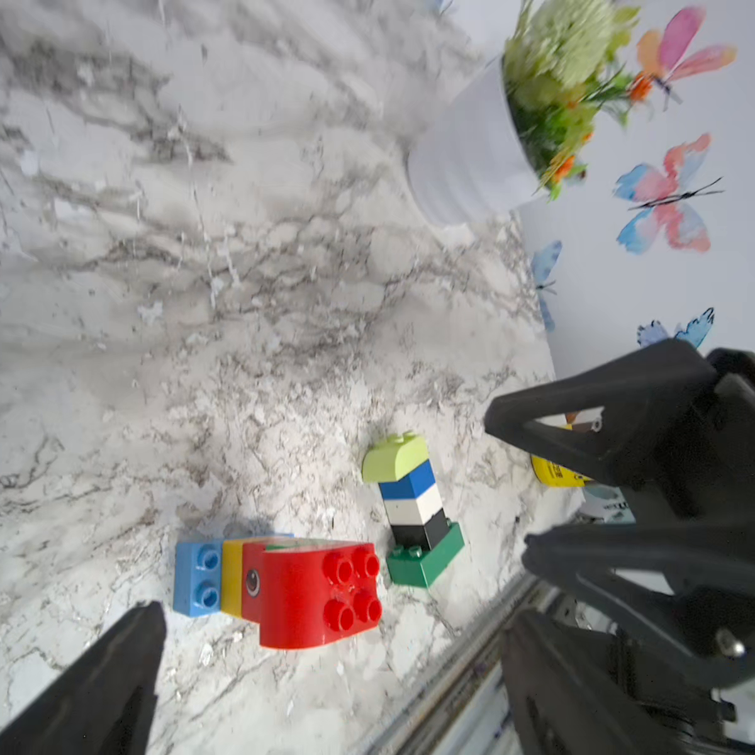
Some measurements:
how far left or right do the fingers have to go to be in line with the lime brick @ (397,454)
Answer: That's 5.0 cm to the right.
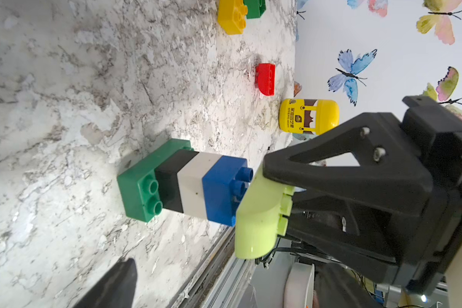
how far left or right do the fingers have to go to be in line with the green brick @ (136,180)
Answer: That's 5.7 cm to the left.
